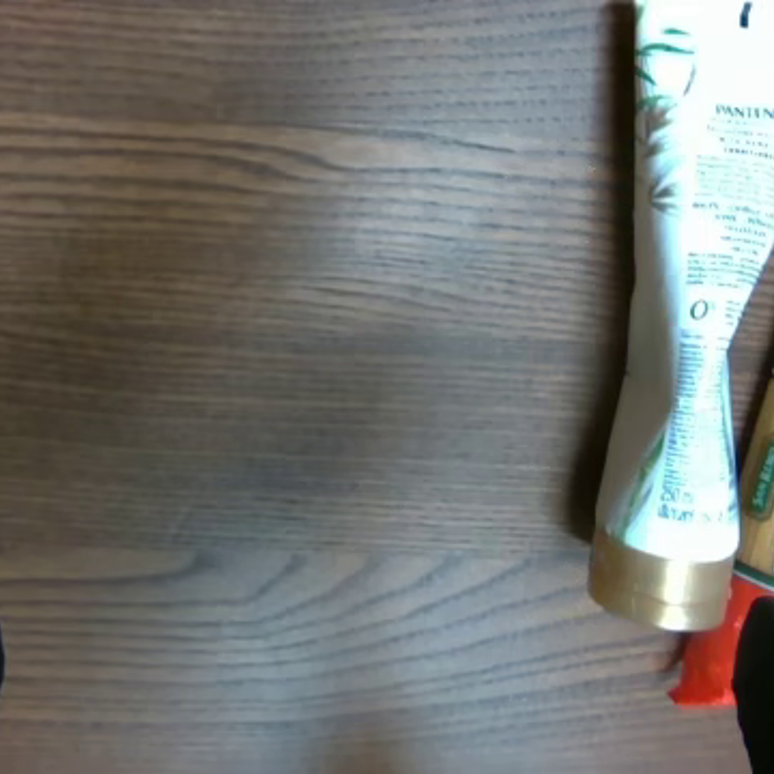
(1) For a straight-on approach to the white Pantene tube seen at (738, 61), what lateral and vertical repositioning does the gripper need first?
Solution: Shift 12.1 cm right and 6.9 cm up.
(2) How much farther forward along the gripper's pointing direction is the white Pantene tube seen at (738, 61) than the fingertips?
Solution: Approx. 17.3 cm.
